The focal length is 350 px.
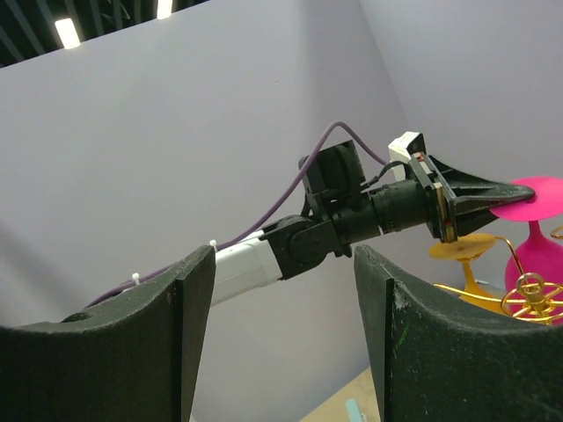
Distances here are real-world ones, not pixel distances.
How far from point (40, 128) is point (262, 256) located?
570mm

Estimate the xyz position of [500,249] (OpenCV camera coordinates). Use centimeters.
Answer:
(52.2, 8.2, 83.5)

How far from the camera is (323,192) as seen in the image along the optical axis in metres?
0.40

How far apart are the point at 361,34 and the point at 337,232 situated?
0.67 meters

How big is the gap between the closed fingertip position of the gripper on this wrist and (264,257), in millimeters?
242

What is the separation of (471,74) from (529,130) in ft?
0.52

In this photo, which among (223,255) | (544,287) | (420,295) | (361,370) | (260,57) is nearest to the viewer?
(420,295)

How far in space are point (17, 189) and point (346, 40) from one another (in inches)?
30.98

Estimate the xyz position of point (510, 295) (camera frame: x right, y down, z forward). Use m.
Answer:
(0.205, 0.074, 0.314)

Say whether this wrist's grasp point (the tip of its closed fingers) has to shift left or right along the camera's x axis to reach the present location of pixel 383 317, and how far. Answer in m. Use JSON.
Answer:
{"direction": "right", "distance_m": 0.031}

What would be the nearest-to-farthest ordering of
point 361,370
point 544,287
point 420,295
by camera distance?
point 420,295, point 544,287, point 361,370

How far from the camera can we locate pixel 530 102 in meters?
0.63

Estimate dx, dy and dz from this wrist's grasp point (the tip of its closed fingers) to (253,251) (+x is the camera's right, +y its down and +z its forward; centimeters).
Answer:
(-3.6, 2.5, 23.7)

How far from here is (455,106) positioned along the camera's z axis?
0.76m

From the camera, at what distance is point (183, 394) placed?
0.10 meters

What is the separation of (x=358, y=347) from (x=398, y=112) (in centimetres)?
60.6

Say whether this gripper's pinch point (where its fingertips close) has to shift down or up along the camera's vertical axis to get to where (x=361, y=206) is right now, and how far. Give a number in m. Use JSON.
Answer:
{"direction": "up", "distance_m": 0.027}

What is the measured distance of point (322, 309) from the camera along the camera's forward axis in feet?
2.69

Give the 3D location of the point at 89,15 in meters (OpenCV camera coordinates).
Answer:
(-1.387, -1.403, 2.388)

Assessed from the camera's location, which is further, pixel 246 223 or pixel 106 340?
pixel 246 223

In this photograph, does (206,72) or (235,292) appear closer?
(235,292)

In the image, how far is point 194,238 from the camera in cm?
74.4

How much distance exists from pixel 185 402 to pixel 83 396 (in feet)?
0.18

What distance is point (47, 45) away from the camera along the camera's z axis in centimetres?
244.8

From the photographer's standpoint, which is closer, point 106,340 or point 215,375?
point 106,340

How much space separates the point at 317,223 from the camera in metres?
0.40

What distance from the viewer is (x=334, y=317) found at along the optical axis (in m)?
0.83
